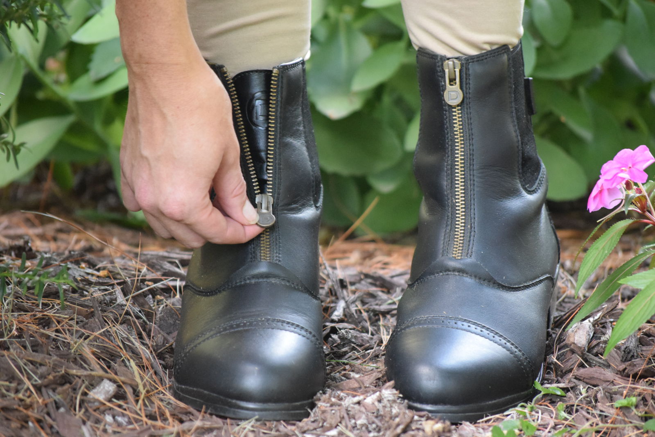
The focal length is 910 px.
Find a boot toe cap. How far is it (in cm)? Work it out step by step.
Position in the image: (254, 363)
Edge pixels: (176, 366), (321, 361)
Span in pixels = √((321 − 176)² + (366 − 361)²) = 145 px
True span ≈ 8.8 cm
Distance = focal length × true span / span in pixels = 910 × 8.8 / 145 = 55.2 cm
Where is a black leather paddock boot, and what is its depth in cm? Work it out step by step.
Position in the image: (475, 244)
Edge pixels: (470, 418), (483, 53)
Span in pixels = √((483 − 470)² + (418 − 53)²) = 365 px
True span ≈ 24.0 cm
Distance = focal length × true span / span in pixels = 910 × 24.0 / 365 = 59.8 cm
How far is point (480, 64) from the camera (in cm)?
59.0
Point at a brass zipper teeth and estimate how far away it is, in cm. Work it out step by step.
Position in the image: (459, 151)
Edge pixels: (453, 58), (461, 257)
Span in pixels = √((461 − 453)² + (257 − 58)²) = 199 px
True span ≈ 13.2 cm
Distance = focal length × true span / span in pixels = 910 × 13.2 / 199 = 60.4 cm
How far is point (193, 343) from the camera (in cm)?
57.3
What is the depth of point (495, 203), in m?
0.610
